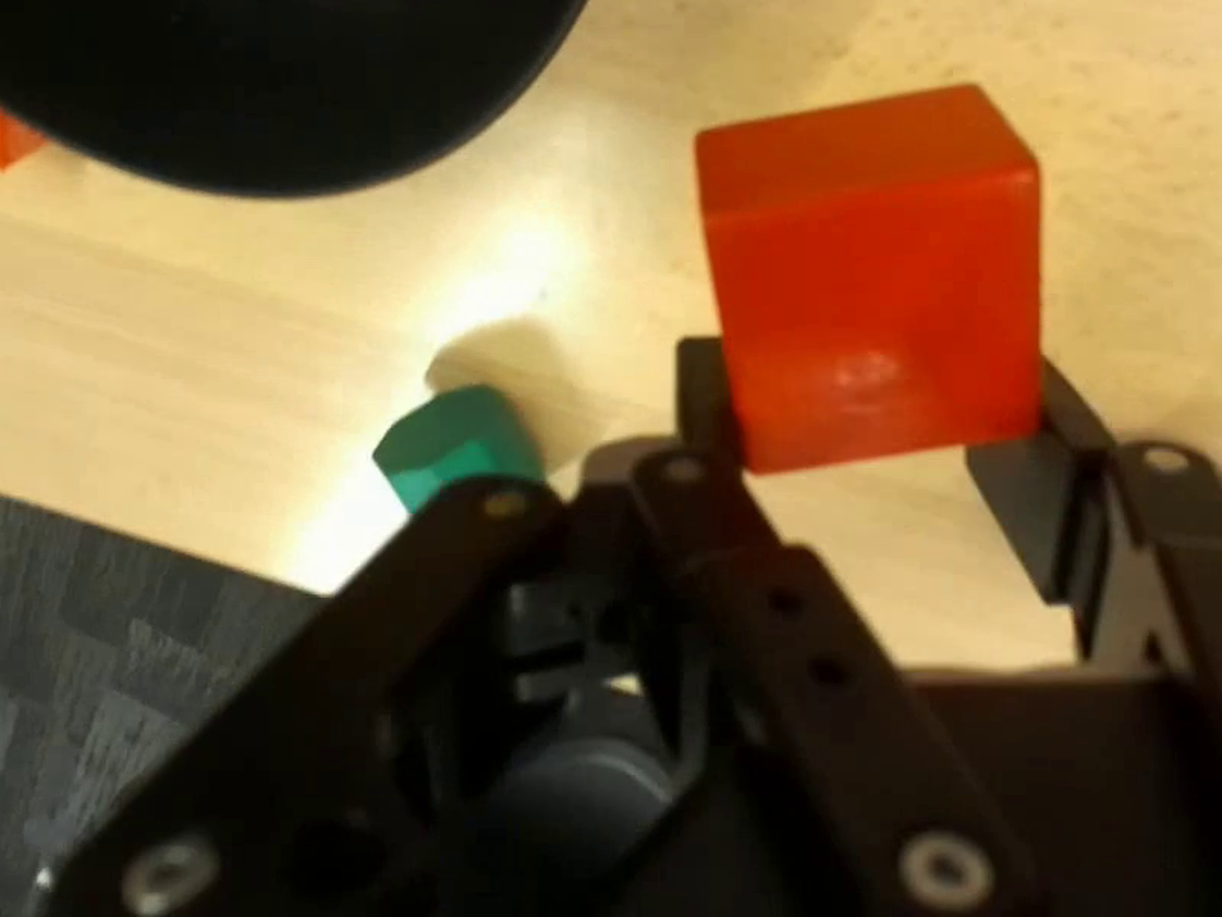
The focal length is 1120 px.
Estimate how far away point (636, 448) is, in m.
0.145
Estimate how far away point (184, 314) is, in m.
0.329
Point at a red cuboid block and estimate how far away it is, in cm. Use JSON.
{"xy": [876, 291], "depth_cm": 12.8}
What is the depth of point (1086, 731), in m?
0.089
